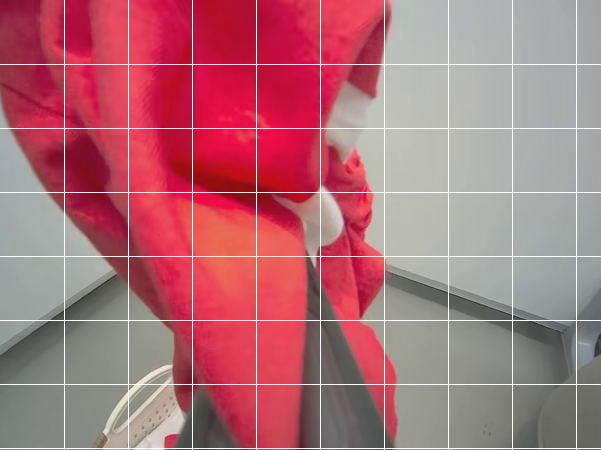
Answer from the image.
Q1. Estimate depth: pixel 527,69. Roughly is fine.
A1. approximately 472 millimeters

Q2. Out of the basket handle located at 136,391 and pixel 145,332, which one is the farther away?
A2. pixel 145,332

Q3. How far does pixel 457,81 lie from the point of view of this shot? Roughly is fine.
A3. approximately 517 millimeters

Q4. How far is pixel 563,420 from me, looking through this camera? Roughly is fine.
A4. approximately 390 millimeters

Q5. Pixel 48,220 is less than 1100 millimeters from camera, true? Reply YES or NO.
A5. YES

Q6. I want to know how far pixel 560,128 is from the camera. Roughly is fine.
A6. approximately 491 millimeters

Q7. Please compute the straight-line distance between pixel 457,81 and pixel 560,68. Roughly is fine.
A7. approximately 133 millimeters

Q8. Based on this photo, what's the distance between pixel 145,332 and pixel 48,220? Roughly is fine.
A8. approximately 299 millimeters

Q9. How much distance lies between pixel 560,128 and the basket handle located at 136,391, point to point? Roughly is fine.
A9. approximately 726 millimeters

